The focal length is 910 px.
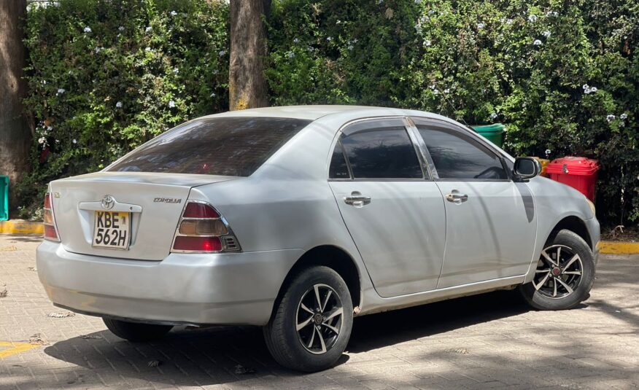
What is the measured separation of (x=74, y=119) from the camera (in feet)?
47.1

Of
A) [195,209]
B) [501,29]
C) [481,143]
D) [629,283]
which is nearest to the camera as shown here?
[195,209]

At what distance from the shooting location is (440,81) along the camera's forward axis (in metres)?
12.6

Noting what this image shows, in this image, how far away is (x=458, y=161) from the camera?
22.8 feet

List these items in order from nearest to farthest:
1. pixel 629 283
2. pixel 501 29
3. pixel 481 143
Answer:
pixel 481 143, pixel 629 283, pixel 501 29

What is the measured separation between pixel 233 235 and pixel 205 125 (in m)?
1.56

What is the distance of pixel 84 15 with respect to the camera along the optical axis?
14.5m

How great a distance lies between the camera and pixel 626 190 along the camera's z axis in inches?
469

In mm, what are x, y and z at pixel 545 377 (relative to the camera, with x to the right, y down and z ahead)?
(1396, 1128, 5629)

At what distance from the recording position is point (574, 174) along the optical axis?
11266mm

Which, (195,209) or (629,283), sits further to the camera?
(629,283)

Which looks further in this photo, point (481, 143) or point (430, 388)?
point (481, 143)

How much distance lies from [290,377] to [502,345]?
170cm

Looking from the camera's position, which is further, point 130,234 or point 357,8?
point 357,8

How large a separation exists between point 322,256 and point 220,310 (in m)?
0.91

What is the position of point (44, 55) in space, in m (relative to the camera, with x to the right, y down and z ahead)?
(-4.40, -2.24, 14.60)

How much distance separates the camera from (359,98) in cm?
1302

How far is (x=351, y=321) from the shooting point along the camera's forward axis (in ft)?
19.5

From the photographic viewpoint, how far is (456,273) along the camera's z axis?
665 centimetres

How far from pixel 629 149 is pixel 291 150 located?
705cm

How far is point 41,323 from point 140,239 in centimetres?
237

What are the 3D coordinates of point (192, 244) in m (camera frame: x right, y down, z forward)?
(-0.73, 0.29, 5.26)

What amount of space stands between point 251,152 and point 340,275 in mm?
992
